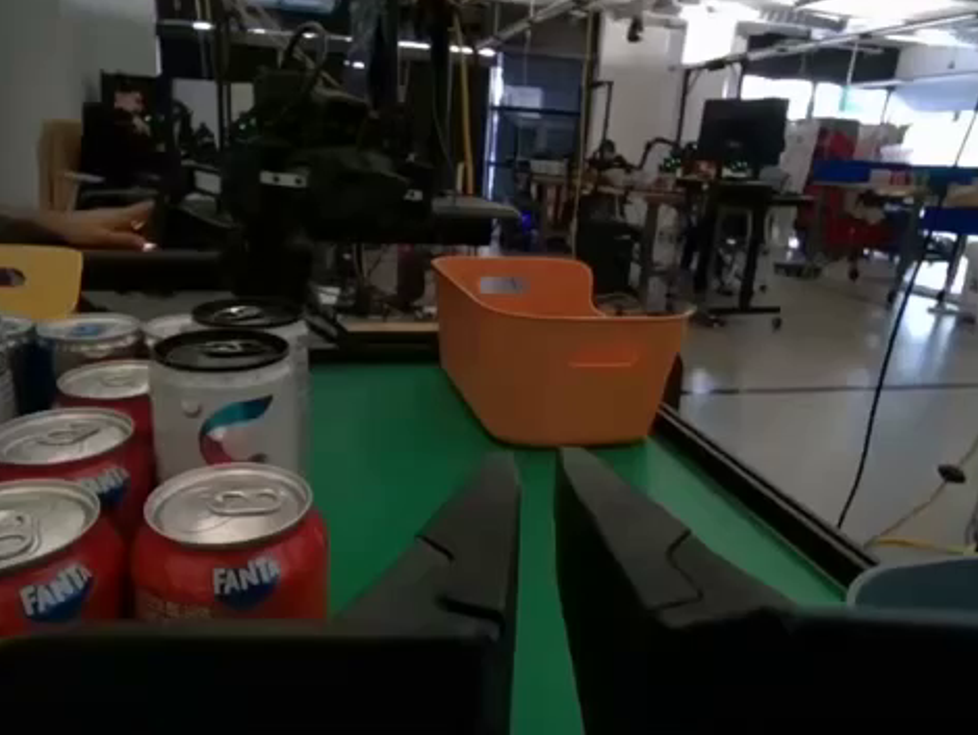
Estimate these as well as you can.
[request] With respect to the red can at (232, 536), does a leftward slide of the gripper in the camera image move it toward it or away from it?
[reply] toward it
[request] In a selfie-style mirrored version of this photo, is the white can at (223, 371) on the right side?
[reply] yes
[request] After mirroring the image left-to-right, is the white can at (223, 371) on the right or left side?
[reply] right
